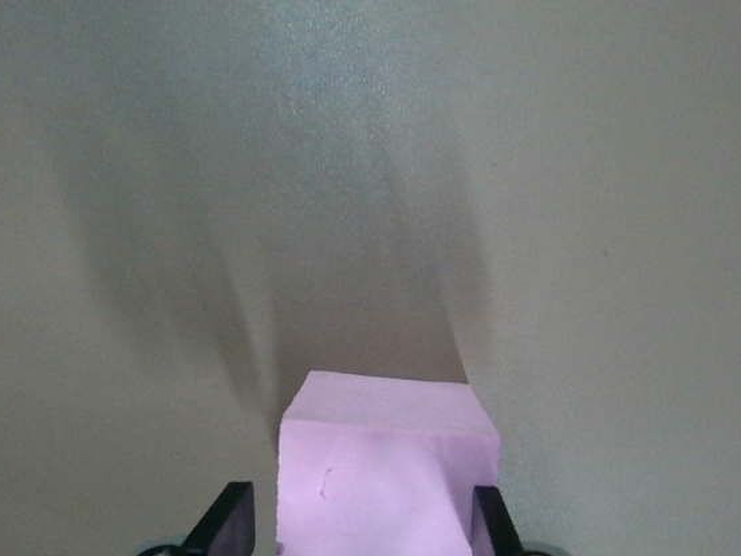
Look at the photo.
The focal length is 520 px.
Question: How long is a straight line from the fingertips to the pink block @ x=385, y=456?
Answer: Around 3.2cm to the pink block @ x=385, y=456.

